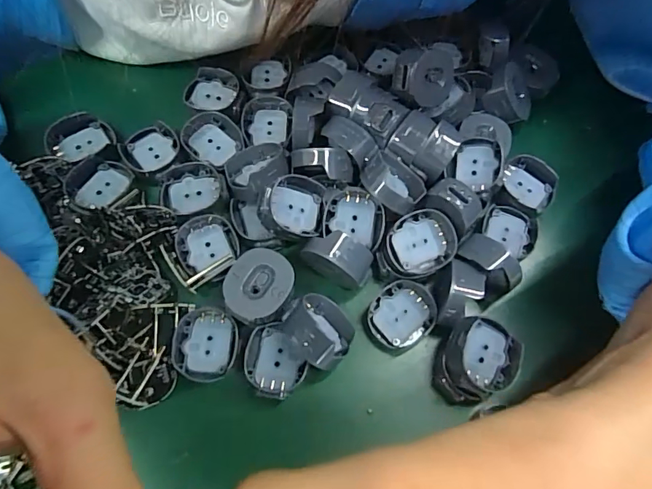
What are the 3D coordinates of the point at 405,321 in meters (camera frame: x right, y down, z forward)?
(0.033, 0.032, 0.187)

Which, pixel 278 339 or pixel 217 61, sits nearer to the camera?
pixel 278 339

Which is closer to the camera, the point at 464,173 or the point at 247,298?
the point at 247,298

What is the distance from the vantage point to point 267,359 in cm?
18.1

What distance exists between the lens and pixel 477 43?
23.3cm

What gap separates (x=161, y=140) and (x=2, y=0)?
0.08m

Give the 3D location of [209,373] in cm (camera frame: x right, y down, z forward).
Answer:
(-4.5, 5.0, 17.9)

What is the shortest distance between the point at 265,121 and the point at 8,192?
0.386 ft

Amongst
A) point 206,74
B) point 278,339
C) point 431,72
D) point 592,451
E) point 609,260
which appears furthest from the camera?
point 206,74

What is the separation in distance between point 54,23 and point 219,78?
2.83 inches

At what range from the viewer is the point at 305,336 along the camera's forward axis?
0.17m

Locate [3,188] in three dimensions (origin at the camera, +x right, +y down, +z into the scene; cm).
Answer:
(-8.7, -1.5, 12.7)

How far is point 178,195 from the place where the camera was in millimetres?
206

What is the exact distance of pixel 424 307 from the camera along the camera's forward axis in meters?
0.19

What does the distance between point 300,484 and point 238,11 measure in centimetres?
17.8

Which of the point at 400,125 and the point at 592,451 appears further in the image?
the point at 400,125

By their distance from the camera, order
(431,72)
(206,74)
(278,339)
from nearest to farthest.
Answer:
(278,339) → (431,72) → (206,74)

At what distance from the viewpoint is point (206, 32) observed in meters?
0.20

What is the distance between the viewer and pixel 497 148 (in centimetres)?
19.6

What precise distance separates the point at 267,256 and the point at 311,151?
50 millimetres

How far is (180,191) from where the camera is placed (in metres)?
0.21

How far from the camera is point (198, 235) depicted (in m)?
0.20
